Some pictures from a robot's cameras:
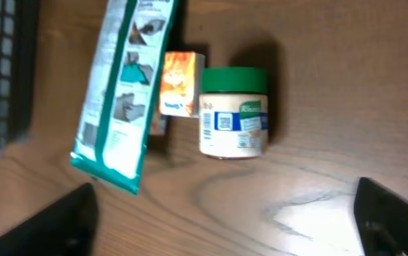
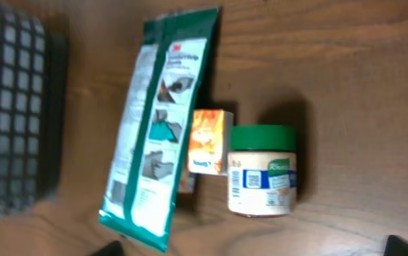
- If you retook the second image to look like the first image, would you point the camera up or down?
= down
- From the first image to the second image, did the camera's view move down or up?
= up
